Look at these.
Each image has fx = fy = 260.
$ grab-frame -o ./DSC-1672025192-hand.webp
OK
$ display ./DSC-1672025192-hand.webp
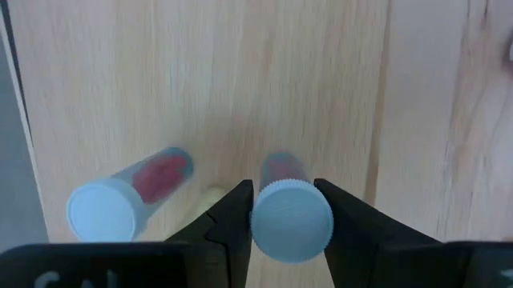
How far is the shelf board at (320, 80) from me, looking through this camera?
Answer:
about 13.1 cm
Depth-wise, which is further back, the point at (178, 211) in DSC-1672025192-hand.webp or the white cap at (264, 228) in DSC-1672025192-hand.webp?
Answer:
the point at (178, 211) in DSC-1672025192-hand.webp
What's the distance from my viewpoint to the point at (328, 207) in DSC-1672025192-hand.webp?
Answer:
about 7.8 cm
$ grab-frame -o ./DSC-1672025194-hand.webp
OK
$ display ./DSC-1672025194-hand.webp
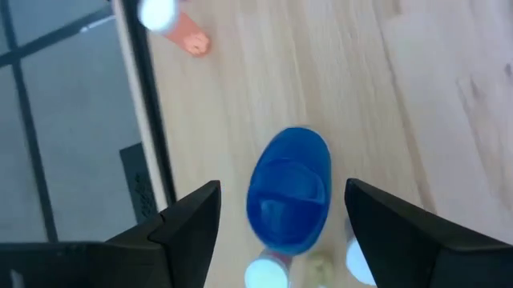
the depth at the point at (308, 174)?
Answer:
about 12.0 cm
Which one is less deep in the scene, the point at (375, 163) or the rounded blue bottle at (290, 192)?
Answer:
the rounded blue bottle at (290, 192)
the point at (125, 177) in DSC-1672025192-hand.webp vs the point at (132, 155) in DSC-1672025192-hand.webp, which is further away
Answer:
the point at (132, 155) in DSC-1672025192-hand.webp
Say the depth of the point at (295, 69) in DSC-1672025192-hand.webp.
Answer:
about 13.1 cm
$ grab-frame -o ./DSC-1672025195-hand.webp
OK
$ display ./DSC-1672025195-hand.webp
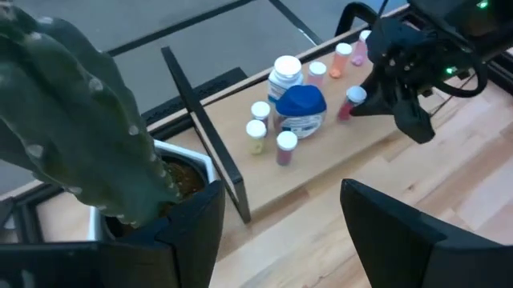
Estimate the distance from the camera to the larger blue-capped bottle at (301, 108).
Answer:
about 34.4 cm
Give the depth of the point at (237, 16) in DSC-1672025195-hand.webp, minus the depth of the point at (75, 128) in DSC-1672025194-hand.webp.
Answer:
52.7 cm
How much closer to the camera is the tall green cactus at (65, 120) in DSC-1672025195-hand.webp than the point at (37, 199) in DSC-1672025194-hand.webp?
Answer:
138.2 cm
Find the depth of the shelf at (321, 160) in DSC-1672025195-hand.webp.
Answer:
about 40.0 cm
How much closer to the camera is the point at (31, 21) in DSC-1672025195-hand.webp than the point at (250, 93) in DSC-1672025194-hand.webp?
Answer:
13.6 cm
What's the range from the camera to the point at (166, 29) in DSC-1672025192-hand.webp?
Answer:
about 13.4 cm
